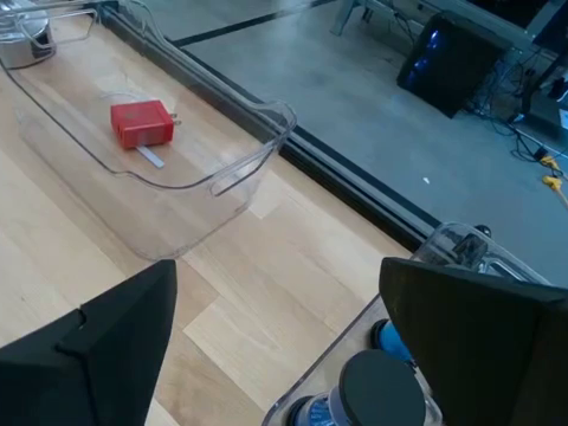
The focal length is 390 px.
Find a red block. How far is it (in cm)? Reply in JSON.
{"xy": [142, 120], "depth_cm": 41.2}
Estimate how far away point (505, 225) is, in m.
2.03
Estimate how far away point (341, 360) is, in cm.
31.8
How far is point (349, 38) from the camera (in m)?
3.13
